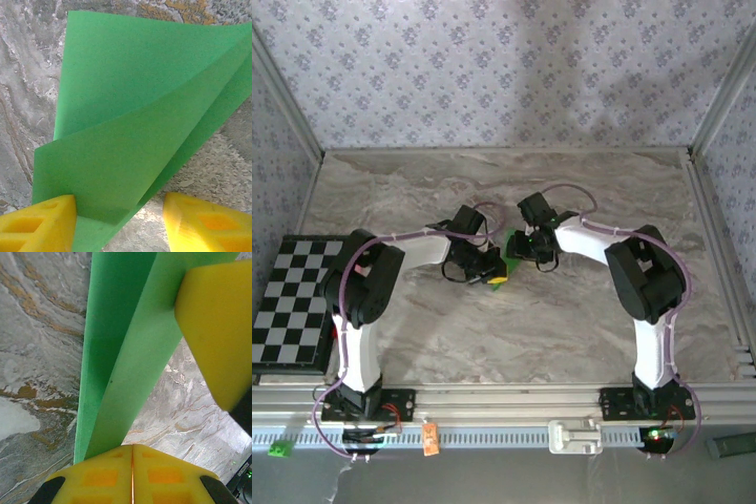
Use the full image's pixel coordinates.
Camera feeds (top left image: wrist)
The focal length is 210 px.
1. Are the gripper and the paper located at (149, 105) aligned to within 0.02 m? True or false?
False.
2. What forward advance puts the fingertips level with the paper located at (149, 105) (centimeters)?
About 0.7 cm.
